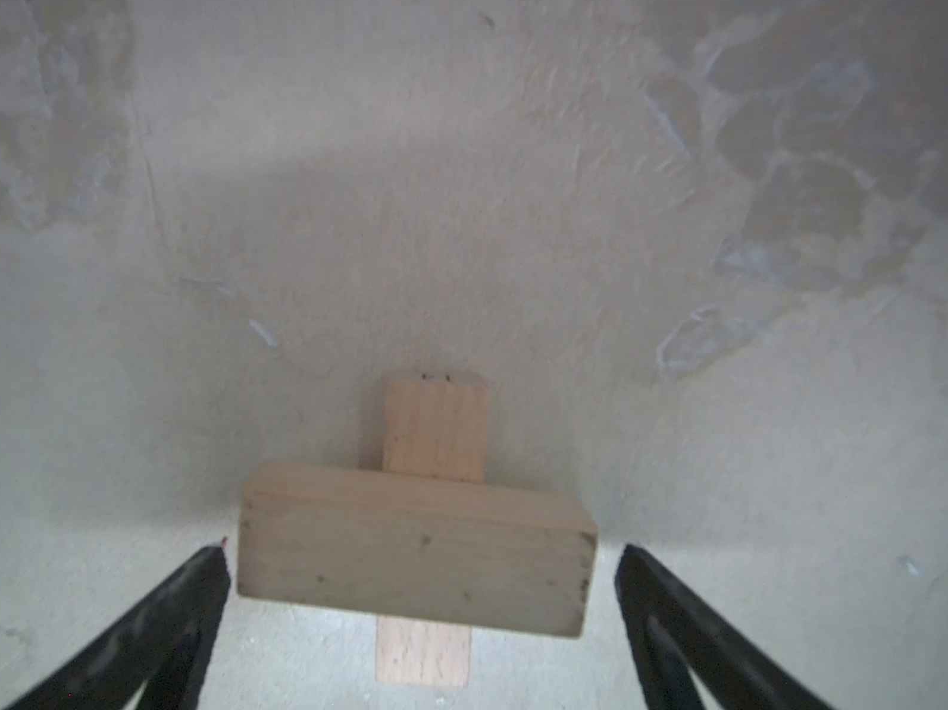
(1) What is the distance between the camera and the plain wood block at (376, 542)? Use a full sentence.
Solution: From the viewpoint of this photo, the plain wood block at (376, 542) is 8.4 centimeters away.
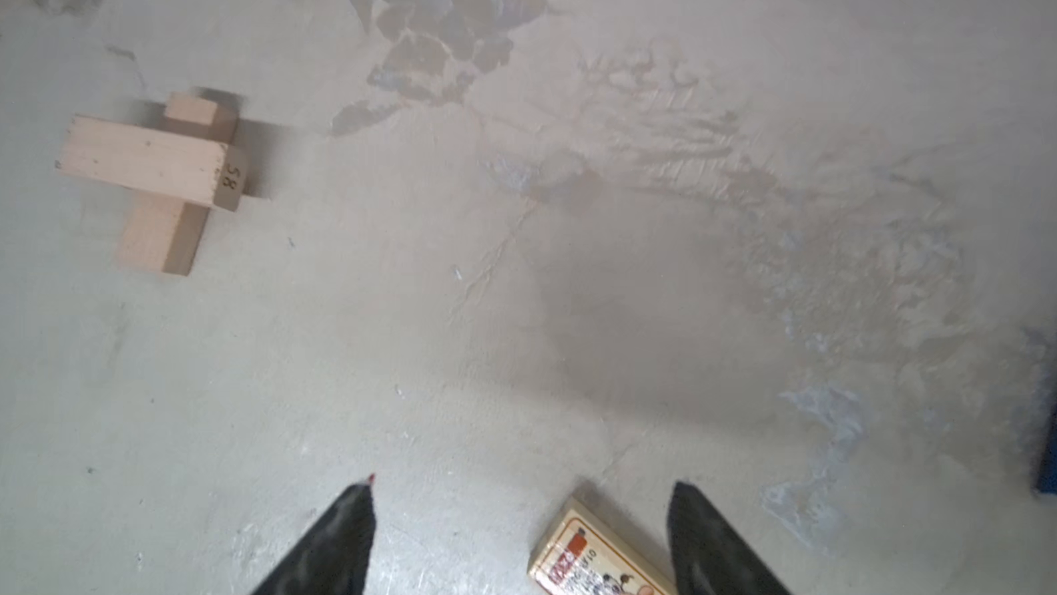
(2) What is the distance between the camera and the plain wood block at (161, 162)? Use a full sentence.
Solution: From the viewpoint of this photo, the plain wood block at (161, 162) is 18.7 centimeters away.
